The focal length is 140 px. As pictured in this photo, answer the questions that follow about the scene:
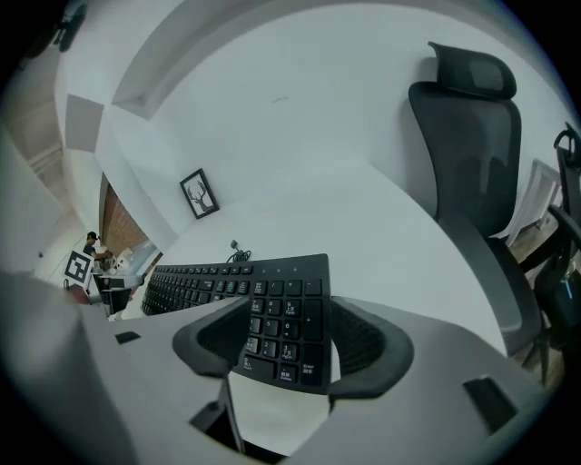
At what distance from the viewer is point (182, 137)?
42.5 cm

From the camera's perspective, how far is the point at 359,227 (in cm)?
20.6

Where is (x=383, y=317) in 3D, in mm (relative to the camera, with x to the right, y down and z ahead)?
(53, 50, 61)

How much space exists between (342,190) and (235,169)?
41.2 centimetres

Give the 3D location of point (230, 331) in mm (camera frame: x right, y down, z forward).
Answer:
(-41, 69, 76)

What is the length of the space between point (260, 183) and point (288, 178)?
11.5 centimetres

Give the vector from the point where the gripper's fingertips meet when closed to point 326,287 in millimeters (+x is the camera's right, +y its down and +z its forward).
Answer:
(42, 3, 18)

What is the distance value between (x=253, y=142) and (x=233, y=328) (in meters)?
0.52

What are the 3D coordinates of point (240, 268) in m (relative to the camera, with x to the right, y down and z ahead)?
(-0.068, 0.053, 0.176)

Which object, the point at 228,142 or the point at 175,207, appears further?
the point at 175,207

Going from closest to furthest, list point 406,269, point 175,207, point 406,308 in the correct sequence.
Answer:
1. point 406,308
2. point 406,269
3. point 175,207

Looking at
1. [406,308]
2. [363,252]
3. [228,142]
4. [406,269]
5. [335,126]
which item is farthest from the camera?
[228,142]

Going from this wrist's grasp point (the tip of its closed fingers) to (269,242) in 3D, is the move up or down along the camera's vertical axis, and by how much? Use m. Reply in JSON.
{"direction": "up", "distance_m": 0.028}

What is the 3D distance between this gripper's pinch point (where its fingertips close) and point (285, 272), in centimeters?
4.7

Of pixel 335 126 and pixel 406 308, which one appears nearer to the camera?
pixel 406 308

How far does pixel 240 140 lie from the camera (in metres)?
0.43

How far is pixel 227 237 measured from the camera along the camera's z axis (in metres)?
0.34

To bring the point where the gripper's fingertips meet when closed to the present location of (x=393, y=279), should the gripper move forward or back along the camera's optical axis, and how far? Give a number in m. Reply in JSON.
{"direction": "forward", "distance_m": 0.023}

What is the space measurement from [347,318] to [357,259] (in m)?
0.10

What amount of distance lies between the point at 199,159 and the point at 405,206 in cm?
70.0

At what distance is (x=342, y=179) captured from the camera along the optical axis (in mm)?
363

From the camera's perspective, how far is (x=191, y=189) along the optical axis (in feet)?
1.78

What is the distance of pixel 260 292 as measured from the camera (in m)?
0.14

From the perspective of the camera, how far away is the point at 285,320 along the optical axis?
0.376 feet

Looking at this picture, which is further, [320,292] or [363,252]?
[363,252]

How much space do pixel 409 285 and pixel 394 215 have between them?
0.407ft

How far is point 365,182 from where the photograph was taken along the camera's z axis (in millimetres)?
311
